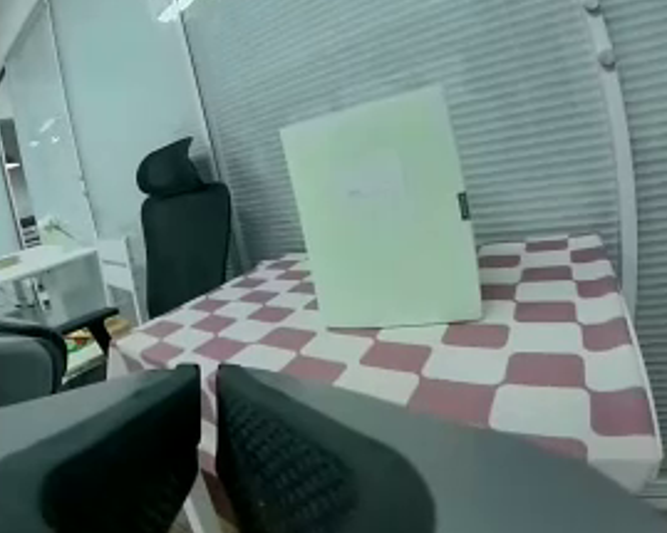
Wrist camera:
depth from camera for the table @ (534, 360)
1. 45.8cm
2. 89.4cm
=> 1. 45.8cm
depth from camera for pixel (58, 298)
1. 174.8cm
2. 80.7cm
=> 1. 174.8cm
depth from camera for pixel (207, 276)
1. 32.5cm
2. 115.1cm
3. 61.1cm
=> 2. 115.1cm
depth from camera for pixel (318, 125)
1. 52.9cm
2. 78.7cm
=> 1. 52.9cm
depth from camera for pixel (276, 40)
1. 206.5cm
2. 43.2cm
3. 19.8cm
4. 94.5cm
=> 4. 94.5cm
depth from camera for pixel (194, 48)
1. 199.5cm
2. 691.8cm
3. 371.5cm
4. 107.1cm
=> 4. 107.1cm
